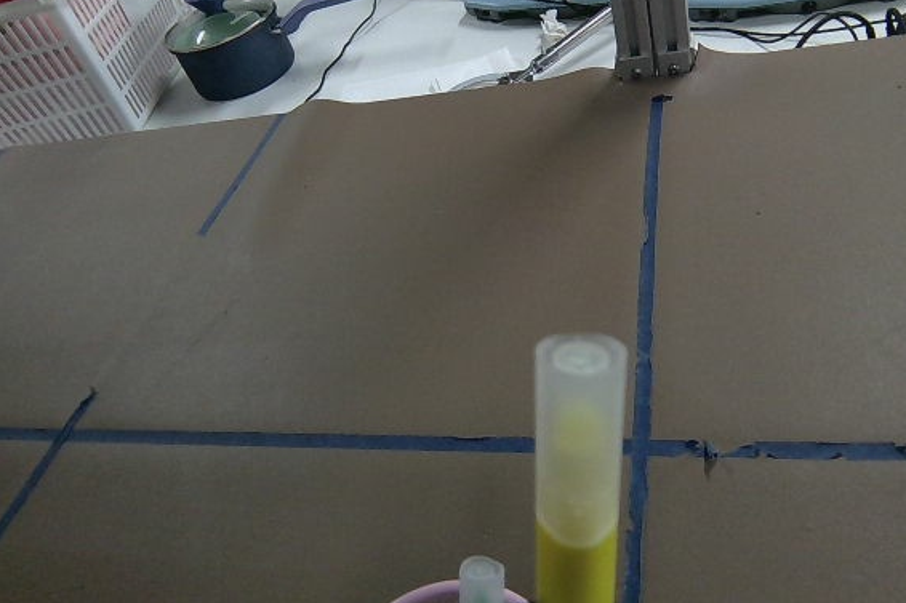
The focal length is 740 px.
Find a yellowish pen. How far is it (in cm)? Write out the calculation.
Position in the image: (577, 515)
Edge pixels: (535, 487), (621, 487)
Apparent size = 621 - 535 = 86 px
Physical size ~ 1.7 cm
Depth = focal length * physical size / apparent size = 740 * 1.7 / 86 = 14.6 cm
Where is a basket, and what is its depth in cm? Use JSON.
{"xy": [69, 51], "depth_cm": 96.5}
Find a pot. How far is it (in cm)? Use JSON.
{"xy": [234, 48], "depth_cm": 103.6}
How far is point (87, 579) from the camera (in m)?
0.427
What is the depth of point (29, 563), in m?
0.445
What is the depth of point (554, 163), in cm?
61.2
